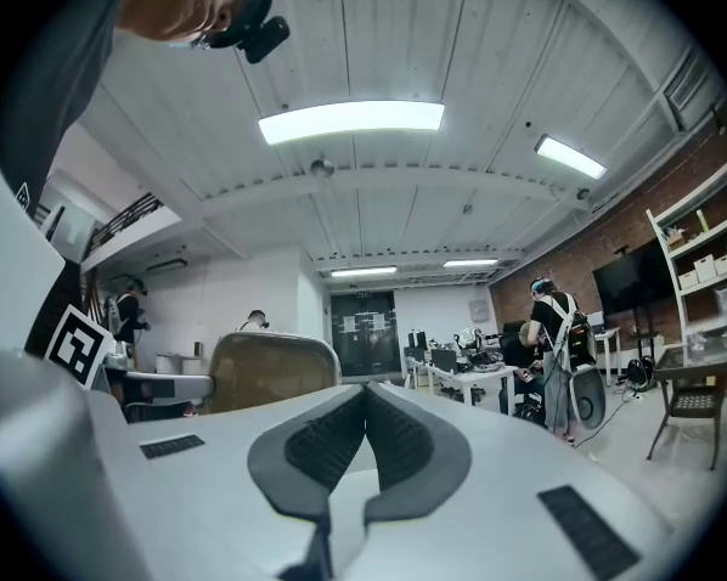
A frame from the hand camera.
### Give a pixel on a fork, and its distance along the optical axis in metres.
I don't see a fork.

### what is distance of point x=478, y=142 to the camera
1.47 metres.

